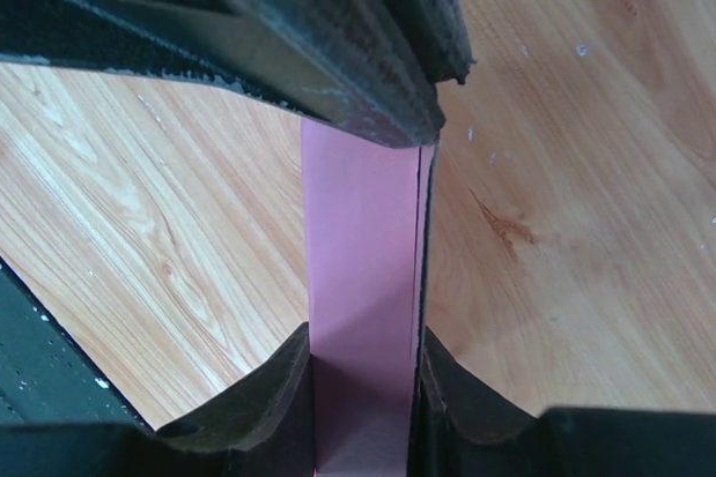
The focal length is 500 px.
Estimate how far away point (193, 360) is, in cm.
23.2
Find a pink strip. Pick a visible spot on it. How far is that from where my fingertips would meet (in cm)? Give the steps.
Where the fingertips would meet: at (341, 334), depth ≈ 14.9 cm
Pink strip: at (364, 179), depth ≈ 9.3 cm
Forward = object depth - fingertip depth = 9.3 - 14.9 = -5.6 cm
Right of the fingertips ≈ 0.7 cm
Down from the fingertips ≈ -3.6 cm
Distance = √(forward² + right² + down²) = √((-5.6)² + 0.7² + (-3.6)²) = 6.7 cm
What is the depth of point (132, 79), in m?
0.188
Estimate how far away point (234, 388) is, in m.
0.094
